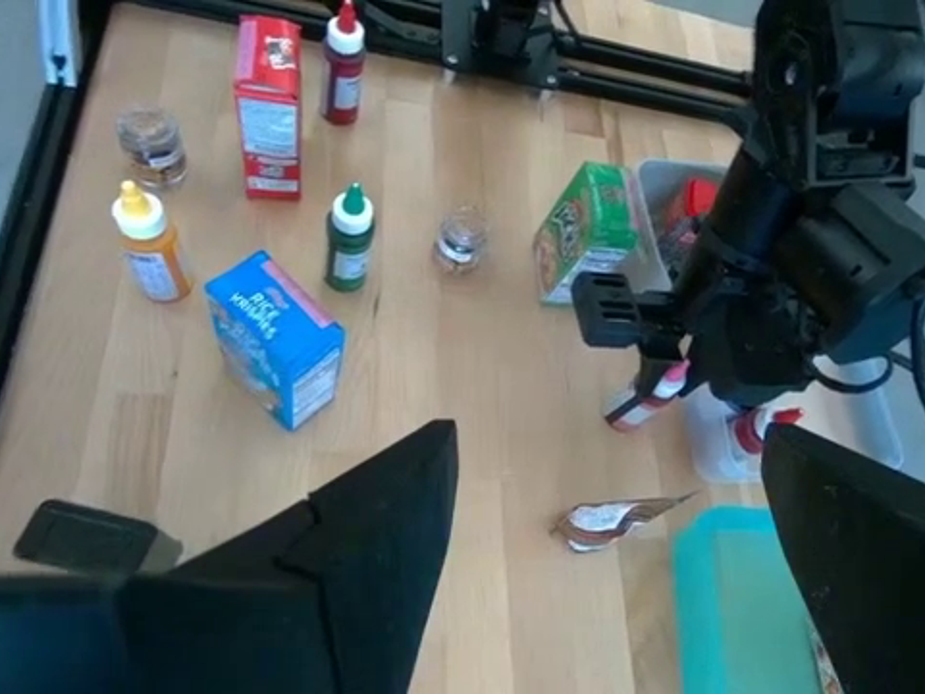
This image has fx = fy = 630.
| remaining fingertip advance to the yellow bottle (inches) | 11.7 |
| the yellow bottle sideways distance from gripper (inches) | 10.6 left |
